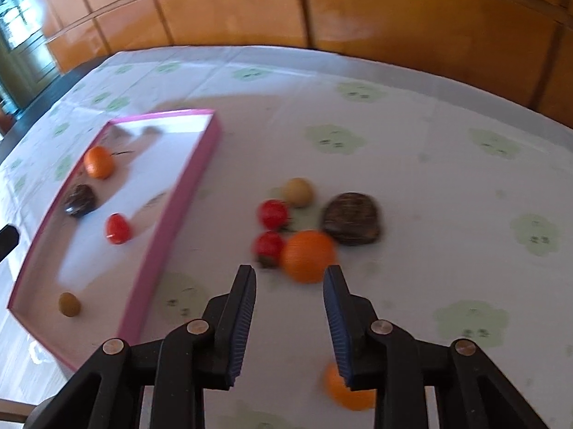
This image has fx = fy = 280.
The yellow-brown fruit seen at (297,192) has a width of 0.030m.
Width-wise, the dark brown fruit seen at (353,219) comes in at 0.049m.
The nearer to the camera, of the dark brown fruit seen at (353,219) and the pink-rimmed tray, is the dark brown fruit.
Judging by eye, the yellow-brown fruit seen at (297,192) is 0.242m from the camera.
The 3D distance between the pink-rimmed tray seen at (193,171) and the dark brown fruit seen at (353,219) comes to 0.160m.
